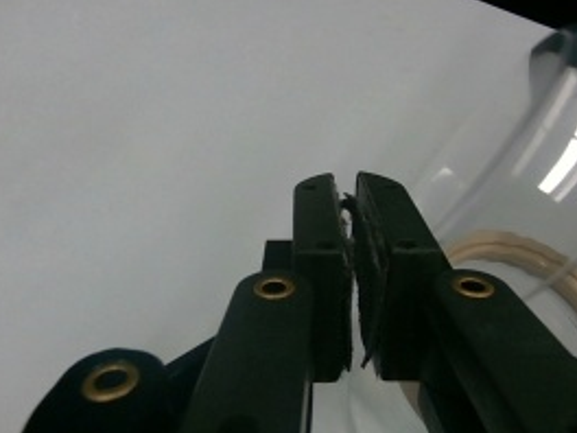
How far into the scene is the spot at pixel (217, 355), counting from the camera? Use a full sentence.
The distance between the camera and the spot at pixel (217, 355) comes out to 63 millimeters.
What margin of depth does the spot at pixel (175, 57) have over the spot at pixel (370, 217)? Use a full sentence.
In this image, the spot at pixel (175, 57) is behind the spot at pixel (370, 217) by roughly 260 millimeters.
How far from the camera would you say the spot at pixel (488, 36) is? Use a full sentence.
The distance between the lens and the spot at pixel (488, 36) is 429 millimeters.
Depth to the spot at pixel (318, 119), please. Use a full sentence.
The scene depth at the spot at pixel (318, 119) is 335 millimeters.
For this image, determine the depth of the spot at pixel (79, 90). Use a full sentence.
The distance between the camera and the spot at pixel (79, 90) comes out to 324 millimeters.
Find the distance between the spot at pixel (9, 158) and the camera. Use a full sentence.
The depth of the spot at pixel (9, 158) is 283 millimeters.
